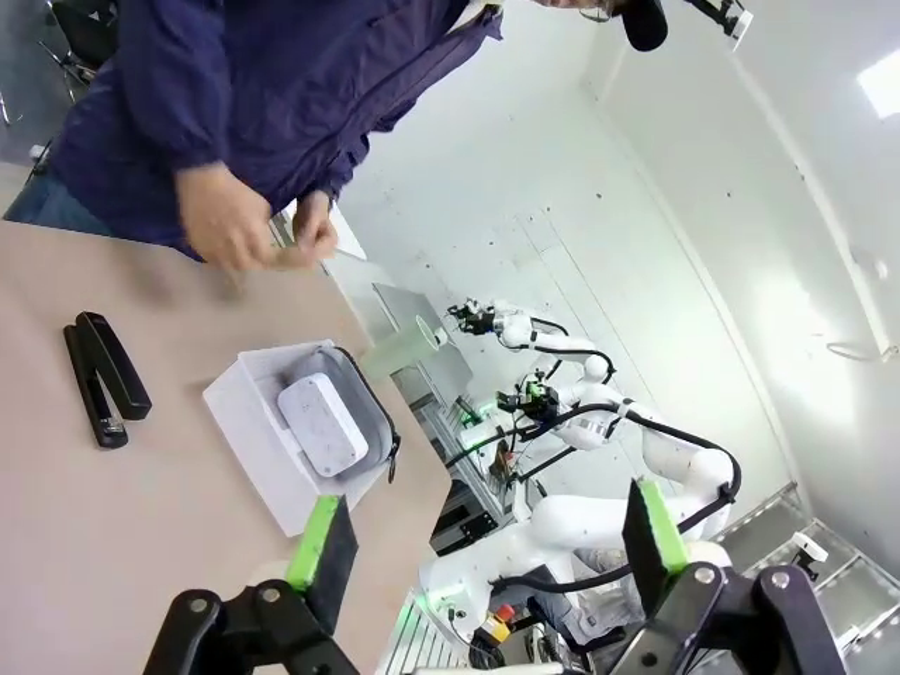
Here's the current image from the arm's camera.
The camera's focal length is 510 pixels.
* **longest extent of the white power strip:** 13.6 centimetres.
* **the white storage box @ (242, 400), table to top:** 9.1 centimetres.
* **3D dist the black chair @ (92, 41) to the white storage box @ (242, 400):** 195.3 centimetres.
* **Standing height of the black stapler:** 5.9 centimetres.
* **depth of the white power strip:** 66.2 centimetres.
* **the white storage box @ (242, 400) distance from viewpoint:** 52.0 centimetres.
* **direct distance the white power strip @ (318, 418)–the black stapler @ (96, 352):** 34.1 centimetres.
